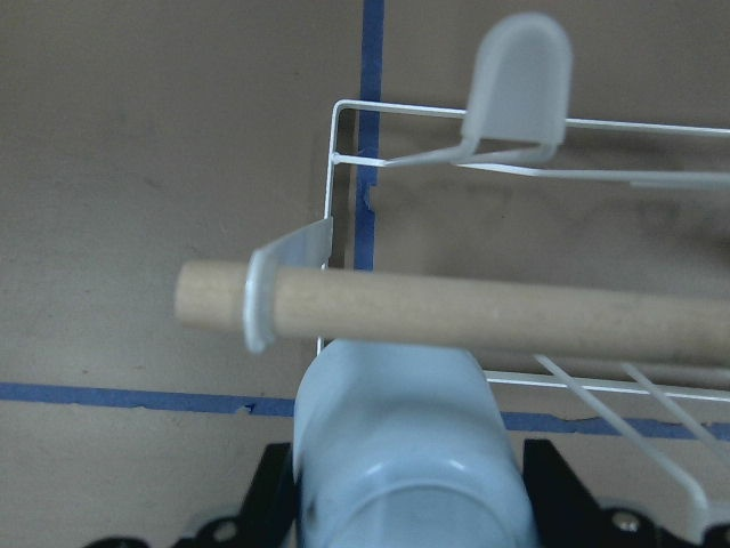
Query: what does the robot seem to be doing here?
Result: handling a pale blue object by a wire rack
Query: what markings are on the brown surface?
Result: crossing strips of blue tape
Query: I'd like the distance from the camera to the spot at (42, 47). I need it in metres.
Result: 0.257 m
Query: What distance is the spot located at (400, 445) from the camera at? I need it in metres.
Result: 0.123 m
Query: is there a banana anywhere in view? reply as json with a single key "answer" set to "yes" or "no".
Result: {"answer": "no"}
